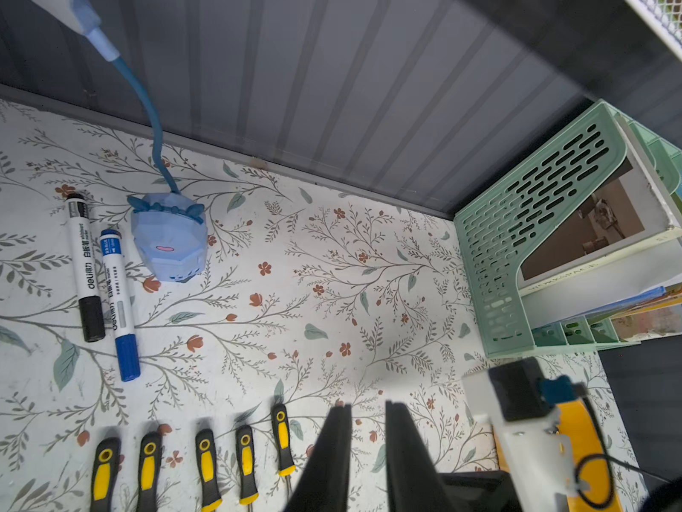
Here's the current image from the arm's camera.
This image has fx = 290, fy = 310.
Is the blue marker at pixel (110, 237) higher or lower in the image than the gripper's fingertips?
higher
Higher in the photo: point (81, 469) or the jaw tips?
the jaw tips
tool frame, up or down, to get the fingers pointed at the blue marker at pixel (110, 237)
down
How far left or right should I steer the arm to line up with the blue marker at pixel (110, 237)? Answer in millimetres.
left 253
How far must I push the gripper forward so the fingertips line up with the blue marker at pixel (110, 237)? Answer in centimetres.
20.1
